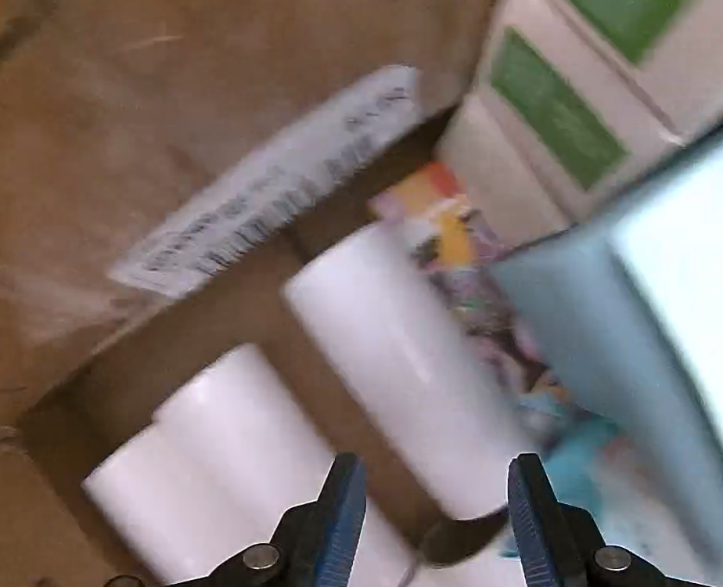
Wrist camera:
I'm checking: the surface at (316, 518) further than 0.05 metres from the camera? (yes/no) yes
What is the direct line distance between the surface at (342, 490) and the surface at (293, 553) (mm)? Just about 21 millimetres.
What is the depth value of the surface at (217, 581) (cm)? Around 6.2 centimetres.
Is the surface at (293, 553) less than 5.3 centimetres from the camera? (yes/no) no
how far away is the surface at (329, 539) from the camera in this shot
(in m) I'd say 0.075 metres.
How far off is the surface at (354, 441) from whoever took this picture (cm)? 19.0 centimetres or so.
